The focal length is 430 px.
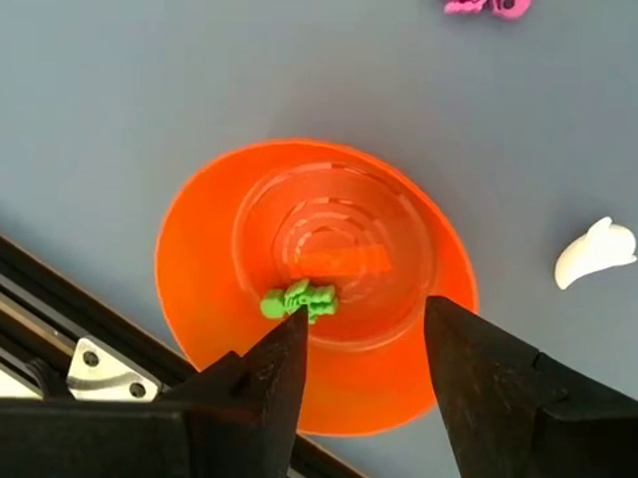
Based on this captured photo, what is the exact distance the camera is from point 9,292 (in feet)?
0.74

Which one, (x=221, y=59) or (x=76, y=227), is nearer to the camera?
(x=221, y=59)

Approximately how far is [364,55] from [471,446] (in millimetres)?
135

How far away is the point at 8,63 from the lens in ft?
0.64

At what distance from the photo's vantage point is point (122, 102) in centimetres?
19.0

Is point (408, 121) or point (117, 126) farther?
point (117, 126)

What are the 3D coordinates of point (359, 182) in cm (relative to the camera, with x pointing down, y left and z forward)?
(-2.3, -1.6, 17.5)

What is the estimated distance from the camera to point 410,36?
15.4 cm

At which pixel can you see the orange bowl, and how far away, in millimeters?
(206, 227), 175 millimeters

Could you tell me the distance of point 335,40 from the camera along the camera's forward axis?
161mm

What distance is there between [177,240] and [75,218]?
9.1 centimetres

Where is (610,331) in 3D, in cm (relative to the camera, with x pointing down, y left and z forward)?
(3.8, -12.1, 17.7)

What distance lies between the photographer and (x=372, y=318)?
19.6cm

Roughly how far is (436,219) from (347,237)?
50 millimetres

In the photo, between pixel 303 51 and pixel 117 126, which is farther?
pixel 117 126

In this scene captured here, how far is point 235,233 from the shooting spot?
19.1 cm

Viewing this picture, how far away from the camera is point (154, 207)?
20.6 cm

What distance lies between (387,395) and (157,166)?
0.472ft
